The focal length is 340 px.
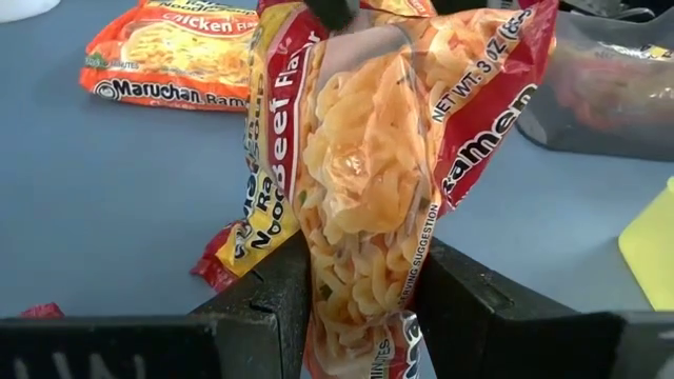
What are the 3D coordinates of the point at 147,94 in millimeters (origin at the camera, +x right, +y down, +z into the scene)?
(-118, -58, 213)

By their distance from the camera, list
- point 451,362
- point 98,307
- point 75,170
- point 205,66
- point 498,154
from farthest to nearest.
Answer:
point 498,154 > point 205,66 > point 75,170 > point 98,307 > point 451,362

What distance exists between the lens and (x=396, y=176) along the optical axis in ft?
0.252

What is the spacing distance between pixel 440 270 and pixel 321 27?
71 mm

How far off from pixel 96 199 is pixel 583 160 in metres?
0.328

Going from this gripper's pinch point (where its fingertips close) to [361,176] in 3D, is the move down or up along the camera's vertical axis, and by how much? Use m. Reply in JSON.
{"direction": "up", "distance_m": 0.021}

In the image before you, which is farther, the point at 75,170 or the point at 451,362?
the point at 75,170

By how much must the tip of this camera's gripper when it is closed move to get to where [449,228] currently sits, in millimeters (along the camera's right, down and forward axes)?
(55, 5, 91)

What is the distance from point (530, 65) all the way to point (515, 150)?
20.4 centimetres

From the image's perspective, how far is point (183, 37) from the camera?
21.9 centimetres

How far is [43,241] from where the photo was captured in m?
0.155

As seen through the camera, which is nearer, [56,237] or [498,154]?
[56,237]

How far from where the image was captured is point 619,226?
22.4 centimetres

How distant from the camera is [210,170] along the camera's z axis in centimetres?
19.9

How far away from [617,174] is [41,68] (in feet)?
1.381

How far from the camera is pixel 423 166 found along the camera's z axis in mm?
76

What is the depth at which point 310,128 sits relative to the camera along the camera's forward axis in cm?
8.8

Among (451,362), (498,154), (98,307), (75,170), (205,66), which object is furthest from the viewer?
(498,154)

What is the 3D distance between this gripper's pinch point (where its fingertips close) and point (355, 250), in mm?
30

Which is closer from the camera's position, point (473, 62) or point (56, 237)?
point (473, 62)

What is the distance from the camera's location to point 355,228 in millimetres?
78

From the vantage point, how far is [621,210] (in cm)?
23.5

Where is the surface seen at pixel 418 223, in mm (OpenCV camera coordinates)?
(18, 8, 77)

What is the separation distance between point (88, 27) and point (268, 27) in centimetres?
25.4

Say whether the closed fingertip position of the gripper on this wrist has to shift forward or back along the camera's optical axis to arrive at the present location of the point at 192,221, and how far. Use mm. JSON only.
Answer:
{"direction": "forward", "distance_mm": 66}

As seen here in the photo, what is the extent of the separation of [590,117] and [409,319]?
0.818ft

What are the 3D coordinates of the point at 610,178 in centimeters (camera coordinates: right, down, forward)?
(20.5, -0.7, 25.6)
